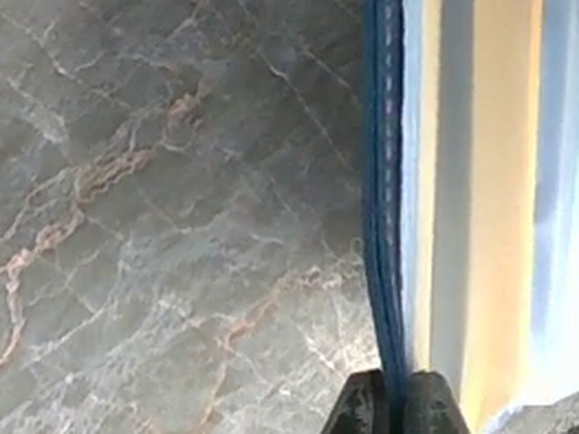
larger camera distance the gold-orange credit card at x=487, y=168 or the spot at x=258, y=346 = the spot at x=258, y=346
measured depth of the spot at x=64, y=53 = 0.181 m
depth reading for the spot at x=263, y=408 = 0.224 m
